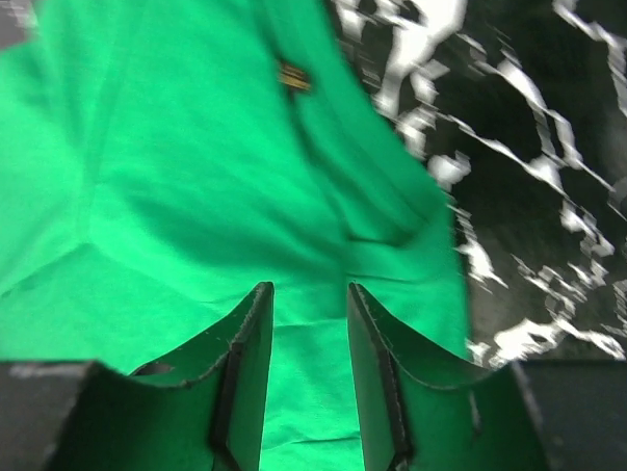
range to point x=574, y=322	15.6 cm
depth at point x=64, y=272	31.9 cm
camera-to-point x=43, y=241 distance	29.2 cm
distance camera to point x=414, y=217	16.7 cm
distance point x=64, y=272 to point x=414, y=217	28.5 cm
